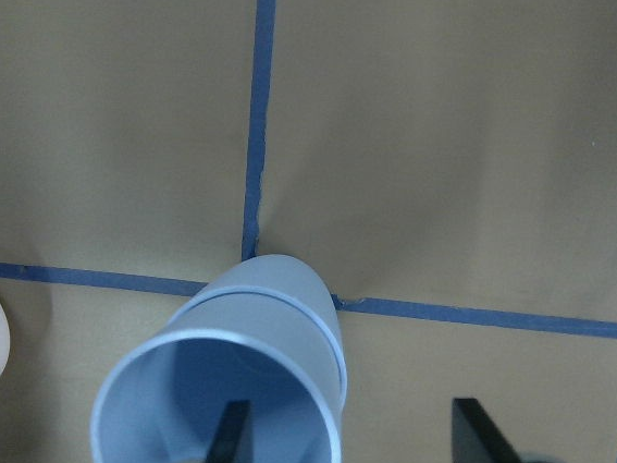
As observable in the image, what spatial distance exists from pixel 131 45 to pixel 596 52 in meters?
0.245

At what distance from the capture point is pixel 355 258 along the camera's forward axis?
0.292 metres

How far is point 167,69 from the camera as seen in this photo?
0.278 m

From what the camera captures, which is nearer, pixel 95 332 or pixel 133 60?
pixel 133 60

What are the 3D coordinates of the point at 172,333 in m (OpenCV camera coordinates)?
(-0.043, 0.032, 0.158)

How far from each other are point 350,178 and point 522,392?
166 millimetres

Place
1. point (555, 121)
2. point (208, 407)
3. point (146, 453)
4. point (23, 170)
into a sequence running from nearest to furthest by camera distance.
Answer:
1. point (146, 453)
2. point (208, 407)
3. point (555, 121)
4. point (23, 170)

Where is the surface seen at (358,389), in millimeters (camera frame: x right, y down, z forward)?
(31, 97, 309)

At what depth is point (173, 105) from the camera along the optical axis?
282 mm

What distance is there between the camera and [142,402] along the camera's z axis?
0.631 ft

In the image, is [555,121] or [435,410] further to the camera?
[435,410]

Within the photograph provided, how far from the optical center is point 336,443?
0.154m

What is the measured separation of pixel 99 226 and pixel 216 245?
7.0 centimetres

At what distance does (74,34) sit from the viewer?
10.93 inches

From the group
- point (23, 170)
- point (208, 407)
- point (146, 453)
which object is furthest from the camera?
point (23, 170)

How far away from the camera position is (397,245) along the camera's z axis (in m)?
0.288

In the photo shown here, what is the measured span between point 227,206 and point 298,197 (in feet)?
0.135

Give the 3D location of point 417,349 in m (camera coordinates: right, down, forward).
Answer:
(0.065, 0.070, 0.301)

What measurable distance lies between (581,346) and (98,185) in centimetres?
29.6

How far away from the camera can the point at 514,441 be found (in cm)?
30.9

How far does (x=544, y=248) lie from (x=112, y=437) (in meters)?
0.236

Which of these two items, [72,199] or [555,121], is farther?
[72,199]

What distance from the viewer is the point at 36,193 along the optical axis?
298mm
